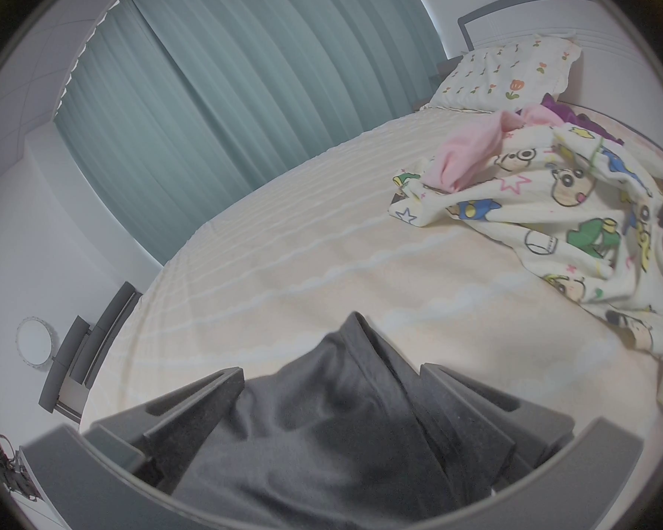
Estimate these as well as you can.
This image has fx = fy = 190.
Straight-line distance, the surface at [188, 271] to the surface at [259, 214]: 30 centimetres.
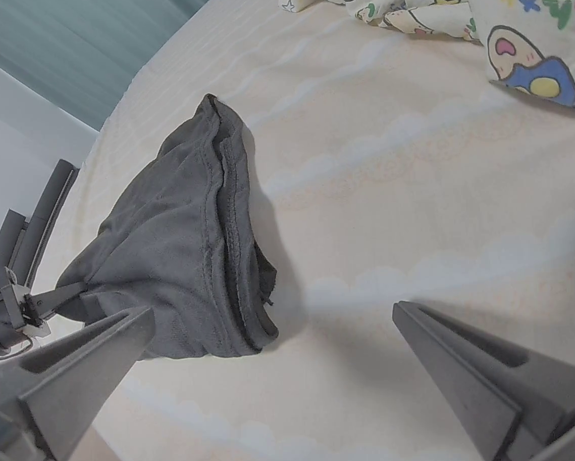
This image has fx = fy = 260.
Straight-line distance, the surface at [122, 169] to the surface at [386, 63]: 52 centimetres.
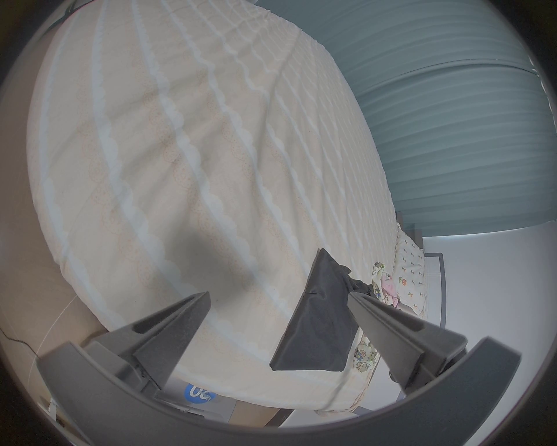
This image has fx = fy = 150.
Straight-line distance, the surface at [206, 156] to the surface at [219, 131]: 4 centimetres.
